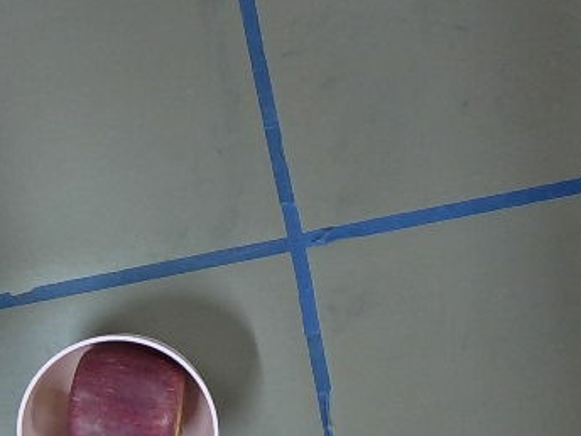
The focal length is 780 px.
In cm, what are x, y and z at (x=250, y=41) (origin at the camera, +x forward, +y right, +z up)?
(49.9, -2.5, 11.2)

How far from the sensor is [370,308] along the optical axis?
51.6 centimetres

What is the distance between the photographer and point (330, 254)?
0.512 metres

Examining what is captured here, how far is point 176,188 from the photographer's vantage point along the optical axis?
0.506 meters

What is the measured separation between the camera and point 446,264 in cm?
51.4

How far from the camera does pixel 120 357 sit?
1.535 ft

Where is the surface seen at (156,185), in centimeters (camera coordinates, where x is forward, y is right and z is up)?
(50.6, -8.7, 2.1)

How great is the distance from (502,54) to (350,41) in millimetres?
97

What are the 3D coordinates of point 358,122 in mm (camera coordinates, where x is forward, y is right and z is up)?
(505, 44, 61)

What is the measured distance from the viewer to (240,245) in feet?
1.676

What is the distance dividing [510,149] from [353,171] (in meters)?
0.102

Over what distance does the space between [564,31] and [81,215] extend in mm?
331

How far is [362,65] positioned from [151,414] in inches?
9.92

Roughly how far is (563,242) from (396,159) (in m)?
0.122

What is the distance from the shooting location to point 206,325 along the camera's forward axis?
516mm

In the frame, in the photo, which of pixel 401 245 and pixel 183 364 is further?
pixel 401 245

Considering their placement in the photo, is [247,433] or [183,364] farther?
[247,433]

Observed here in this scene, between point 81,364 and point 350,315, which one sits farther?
point 350,315

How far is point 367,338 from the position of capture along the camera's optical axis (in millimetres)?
517

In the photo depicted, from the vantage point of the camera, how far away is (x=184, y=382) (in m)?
0.479

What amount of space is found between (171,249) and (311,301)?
9.8cm
